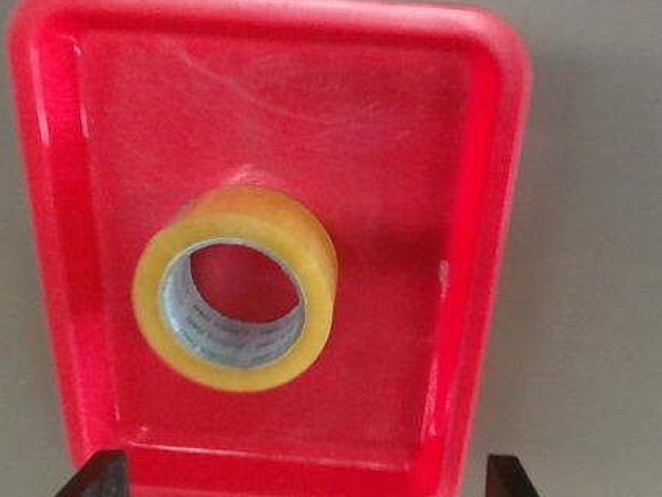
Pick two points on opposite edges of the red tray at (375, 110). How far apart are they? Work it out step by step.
Real size ≈ 26.7 cm
Opposite edges: (38, 238), (497, 267)
Size in pixels = √((497 - 38)² + (267 - 238)²) = 460 px
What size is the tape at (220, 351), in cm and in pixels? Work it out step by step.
Real size ≈ 12.1 cm
Opposite edges: (168, 364), (315, 218)
Size in pixels = √((315 - 168)² + (364 - 218)²) = 207 px
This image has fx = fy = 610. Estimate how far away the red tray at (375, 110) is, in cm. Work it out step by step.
Depth = focal length × real size / size in pixels = 610 × 26.7 / 460 = 35.4 cm
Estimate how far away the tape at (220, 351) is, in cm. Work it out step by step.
Depth = focal length × real size / size in pixels = 610 × 12.1 / 207 = 35.7 cm
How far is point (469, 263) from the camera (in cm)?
35.9
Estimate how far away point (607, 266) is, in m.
0.374
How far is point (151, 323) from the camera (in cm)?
34.4
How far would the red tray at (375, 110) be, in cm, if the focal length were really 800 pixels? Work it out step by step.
Depth = focal length × real size / size in pixels = 800 × 26.7 / 460 = 46.4 cm
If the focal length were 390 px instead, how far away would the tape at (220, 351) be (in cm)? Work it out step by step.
Depth = focal length × real size / size in pixels = 390 × 12.1 / 207 = 22.8 cm
